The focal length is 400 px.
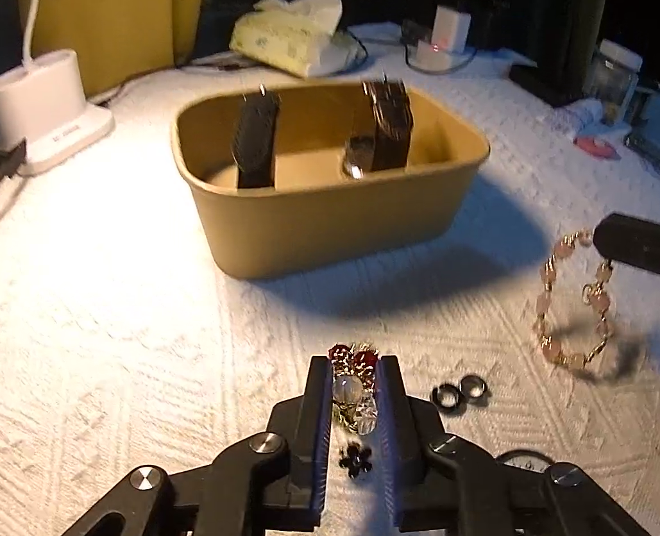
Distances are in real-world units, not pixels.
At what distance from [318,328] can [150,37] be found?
0.387m

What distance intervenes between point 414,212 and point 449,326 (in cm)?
5.9

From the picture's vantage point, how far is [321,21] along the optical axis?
36.6cm

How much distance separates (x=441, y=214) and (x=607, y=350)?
0.122m

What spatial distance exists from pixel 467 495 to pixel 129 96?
16.94 inches

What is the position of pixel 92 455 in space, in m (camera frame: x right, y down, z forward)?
(-0.092, 0.072, 0.119)

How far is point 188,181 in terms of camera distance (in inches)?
5.99

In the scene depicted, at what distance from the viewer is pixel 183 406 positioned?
0.141 m

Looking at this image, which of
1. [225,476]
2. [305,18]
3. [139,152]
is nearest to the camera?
[225,476]

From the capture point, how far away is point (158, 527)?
57 mm

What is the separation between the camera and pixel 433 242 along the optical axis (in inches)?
8.72

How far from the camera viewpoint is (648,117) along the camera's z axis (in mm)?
1164

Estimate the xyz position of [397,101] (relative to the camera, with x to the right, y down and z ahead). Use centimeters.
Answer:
(3.6, -9.0, 19.8)

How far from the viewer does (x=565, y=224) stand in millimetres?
248

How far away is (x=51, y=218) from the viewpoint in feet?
0.687

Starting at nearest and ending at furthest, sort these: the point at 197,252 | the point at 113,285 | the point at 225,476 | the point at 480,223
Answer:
the point at 225,476, the point at 113,285, the point at 197,252, the point at 480,223

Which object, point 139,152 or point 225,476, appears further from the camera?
point 139,152

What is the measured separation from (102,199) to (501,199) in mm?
273

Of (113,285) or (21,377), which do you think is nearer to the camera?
(21,377)

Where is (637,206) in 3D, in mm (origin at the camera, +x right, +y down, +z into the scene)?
(284, -57, 282)

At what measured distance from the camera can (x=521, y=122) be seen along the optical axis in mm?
366

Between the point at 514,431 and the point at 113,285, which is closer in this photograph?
the point at 514,431

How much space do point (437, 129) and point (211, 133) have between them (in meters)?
0.144
